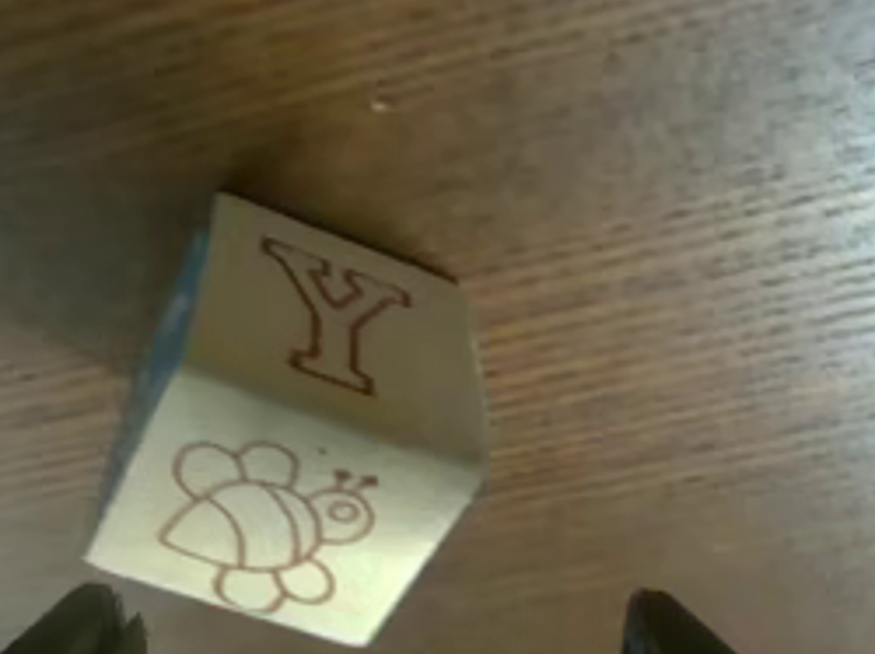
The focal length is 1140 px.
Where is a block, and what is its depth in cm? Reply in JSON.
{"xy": [292, 428], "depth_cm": 10.4}
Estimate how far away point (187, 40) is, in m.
0.117
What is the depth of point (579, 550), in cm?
15.5
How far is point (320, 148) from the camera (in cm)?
12.4
